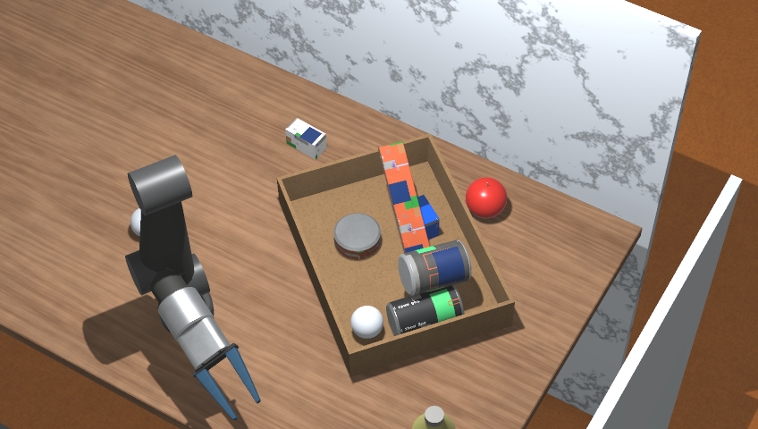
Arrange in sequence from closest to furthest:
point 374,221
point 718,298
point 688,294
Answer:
point 688,294 → point 374,221 → point 718,298

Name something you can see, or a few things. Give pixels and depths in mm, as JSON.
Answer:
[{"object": "can", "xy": [424, 309], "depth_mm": 2530}]

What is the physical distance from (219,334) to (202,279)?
0.138 metres

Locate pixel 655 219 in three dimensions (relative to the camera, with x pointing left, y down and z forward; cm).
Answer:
(-51.3, 0.9, 274.2)

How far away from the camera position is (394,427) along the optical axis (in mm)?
2469

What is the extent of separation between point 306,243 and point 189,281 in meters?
0.229

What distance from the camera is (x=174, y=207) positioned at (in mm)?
2326

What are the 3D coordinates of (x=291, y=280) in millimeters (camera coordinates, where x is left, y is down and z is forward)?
(156, 118, 2649)

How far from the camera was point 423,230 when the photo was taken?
260.8 centimetres

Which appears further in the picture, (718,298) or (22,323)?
(718,298)

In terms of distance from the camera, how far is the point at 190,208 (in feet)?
9.014

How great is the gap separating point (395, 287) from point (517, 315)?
22.3 cm

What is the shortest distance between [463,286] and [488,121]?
343mm

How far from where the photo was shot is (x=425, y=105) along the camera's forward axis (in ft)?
9.363

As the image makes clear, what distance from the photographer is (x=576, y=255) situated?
267.5 centimetres

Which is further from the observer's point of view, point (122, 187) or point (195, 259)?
point (122, 187)

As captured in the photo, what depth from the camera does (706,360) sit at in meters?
3.447

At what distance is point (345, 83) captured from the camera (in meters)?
2.940
